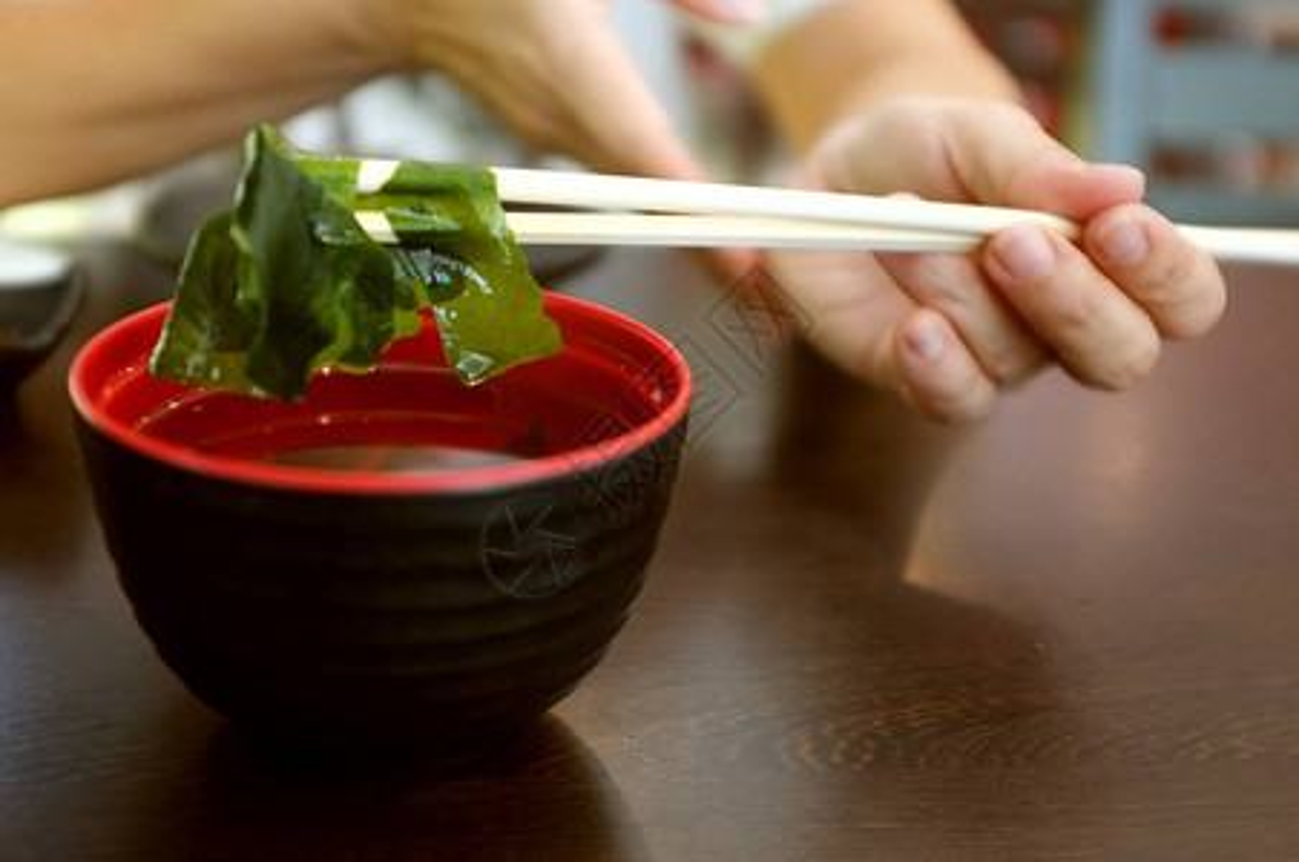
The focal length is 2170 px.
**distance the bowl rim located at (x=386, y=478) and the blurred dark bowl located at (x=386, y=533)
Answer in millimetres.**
10 mm

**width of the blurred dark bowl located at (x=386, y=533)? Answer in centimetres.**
9.9 cm

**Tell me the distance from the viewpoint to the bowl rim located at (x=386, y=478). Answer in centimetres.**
36.8 cm

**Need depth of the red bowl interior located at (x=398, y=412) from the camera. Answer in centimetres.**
45.5 cm

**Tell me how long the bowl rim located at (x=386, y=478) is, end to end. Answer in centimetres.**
10.1 cm

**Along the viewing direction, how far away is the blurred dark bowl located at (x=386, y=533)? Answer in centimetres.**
37.1 cm

